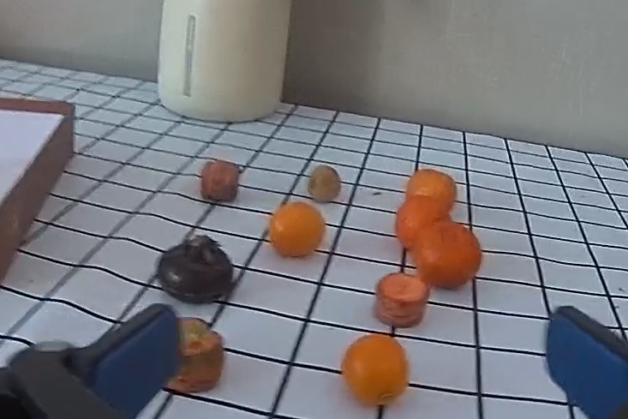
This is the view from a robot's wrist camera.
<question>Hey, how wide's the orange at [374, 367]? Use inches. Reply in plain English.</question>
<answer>The orange at [374, 367] is roughly 1.2 inches across.</answer>
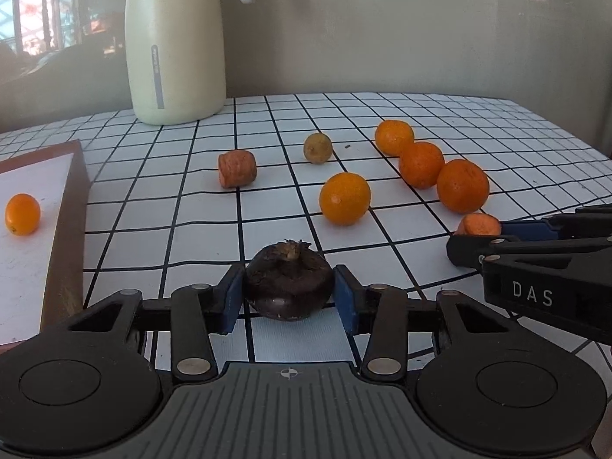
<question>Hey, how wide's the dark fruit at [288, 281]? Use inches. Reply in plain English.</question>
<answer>The dark fruit at [288, 281] is roughly 1.5 inches across.</answer>
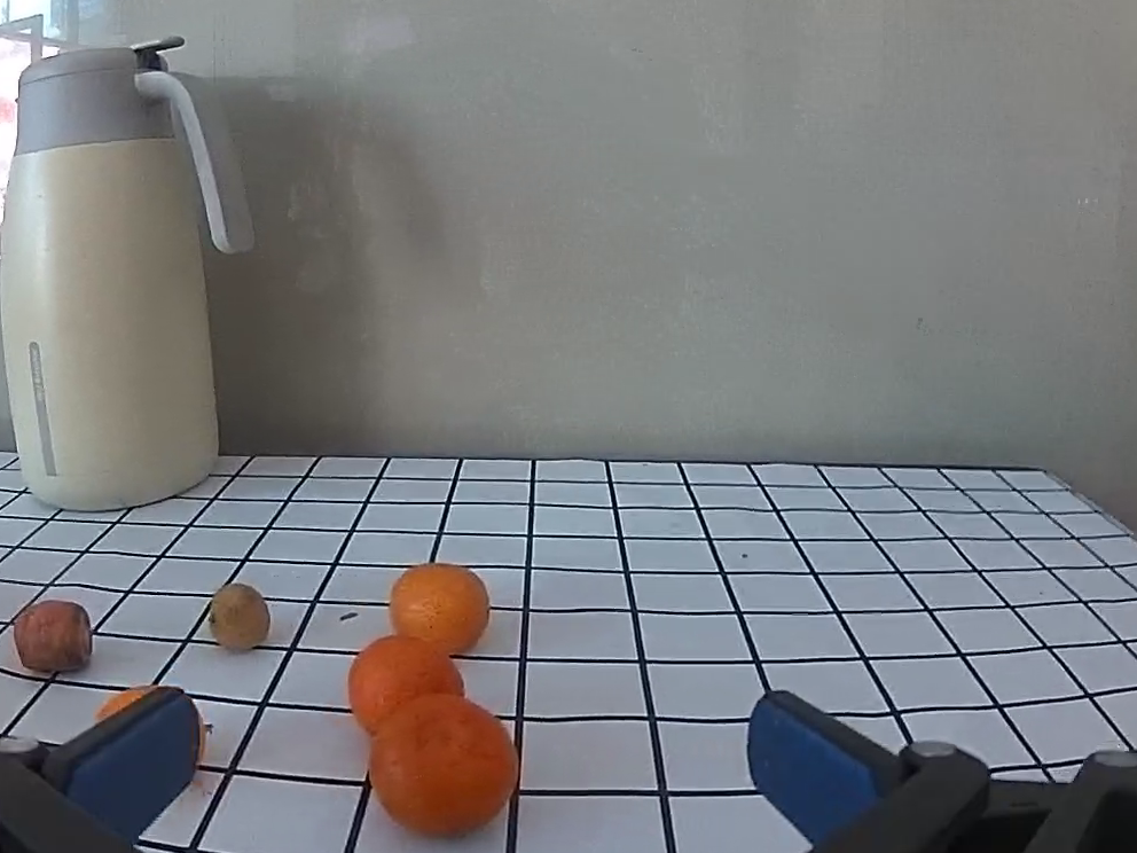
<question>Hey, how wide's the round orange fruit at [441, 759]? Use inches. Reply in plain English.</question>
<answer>The round orange fruit at [441, 759] is roughly 1.6 inches across.</answer>
